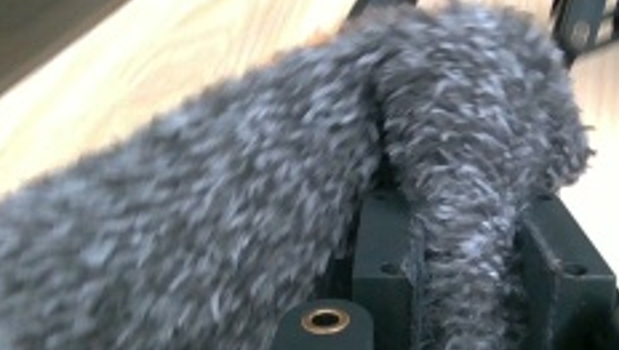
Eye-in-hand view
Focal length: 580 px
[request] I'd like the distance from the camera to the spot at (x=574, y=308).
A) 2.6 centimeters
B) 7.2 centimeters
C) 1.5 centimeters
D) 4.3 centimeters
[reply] B
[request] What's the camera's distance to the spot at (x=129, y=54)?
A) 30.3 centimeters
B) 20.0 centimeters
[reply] A
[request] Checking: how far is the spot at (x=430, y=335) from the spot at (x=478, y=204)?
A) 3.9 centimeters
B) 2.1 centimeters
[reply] B
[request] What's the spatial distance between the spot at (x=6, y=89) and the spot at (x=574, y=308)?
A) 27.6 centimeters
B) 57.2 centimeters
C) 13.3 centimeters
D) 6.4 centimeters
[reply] A
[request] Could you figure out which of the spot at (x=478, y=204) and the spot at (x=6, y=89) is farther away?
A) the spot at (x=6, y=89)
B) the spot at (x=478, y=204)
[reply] A
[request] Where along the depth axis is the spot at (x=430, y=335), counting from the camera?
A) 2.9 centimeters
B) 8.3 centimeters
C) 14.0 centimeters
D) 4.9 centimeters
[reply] B
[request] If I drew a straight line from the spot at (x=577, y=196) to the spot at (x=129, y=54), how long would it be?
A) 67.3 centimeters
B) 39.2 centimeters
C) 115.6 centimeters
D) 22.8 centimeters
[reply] D
